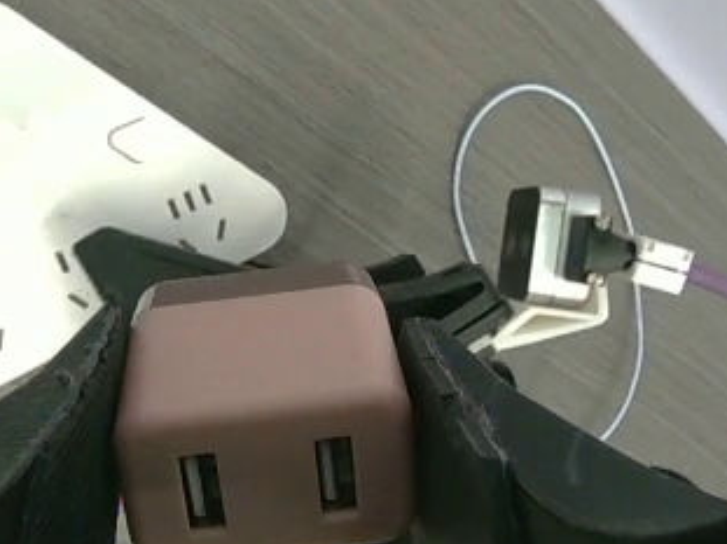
Pixel (307, 145) and the brown plug at (248, 451) sit about 308 mm from each other.
Seen from the camera, the brown plug at (248, 451) lies at a depth of 118 mm.
Measured from the camera, pixel (279, 80) sits behind pixel (22, 31) by 122 mm.
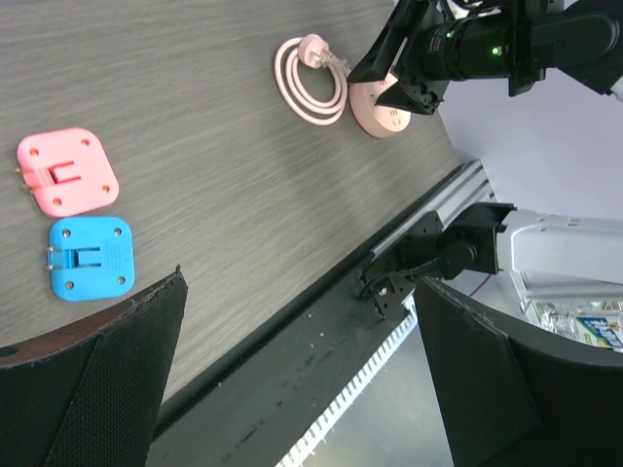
The flat pink adapter at (66, 170) and pixel (417, 221) sit about 450 mm from each other.
Seen from the camera, pixel (530, 144) lies at a depth of 670 mm.
Measured from the camera, pixel (417, 221) sits behind the flat pink adapter at (66, 170) by 283 mm.
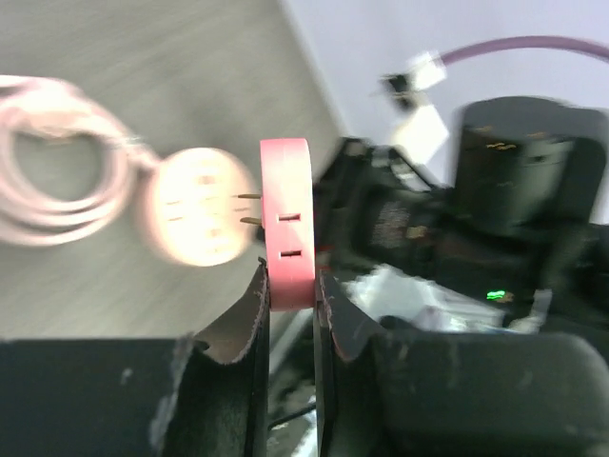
The plug at (287, 224) and pixel (468, 117) sit about 114 mm from each other.
Seen from the camera, the plug at (287, 224) lies at a depth of 126 mm.
Measured from the camera, pixel (373, 307) sits behind the blurred round socket at (196, 219) by 228 mm.
